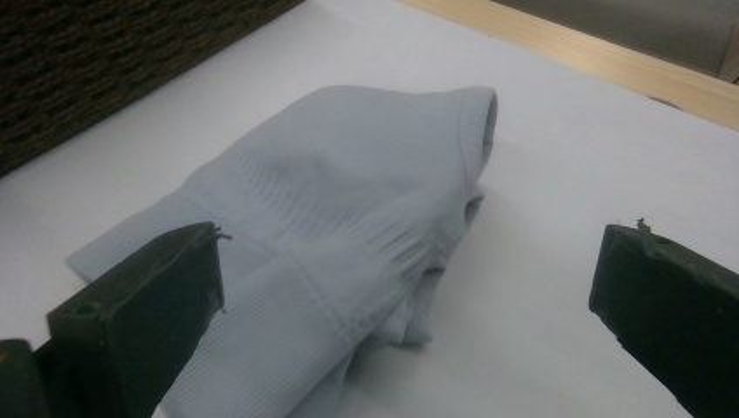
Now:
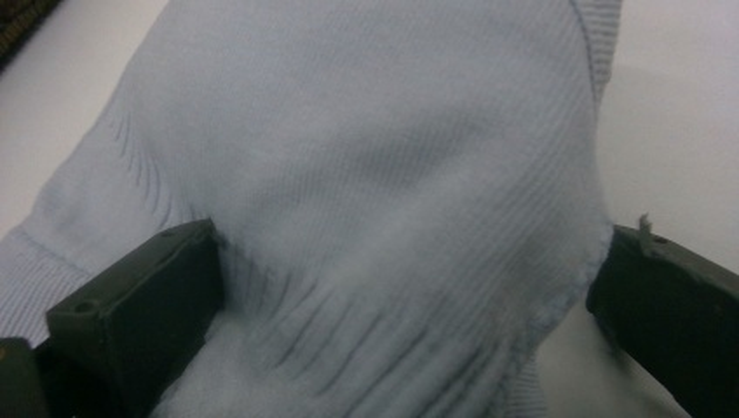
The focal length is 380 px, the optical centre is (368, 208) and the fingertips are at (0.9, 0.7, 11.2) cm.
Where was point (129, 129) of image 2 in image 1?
[246, 158]
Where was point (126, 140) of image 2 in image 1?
[244, 162]
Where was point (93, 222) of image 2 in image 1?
[222, 196]
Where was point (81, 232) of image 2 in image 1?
[214, 199]
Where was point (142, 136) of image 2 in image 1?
[254, 162]
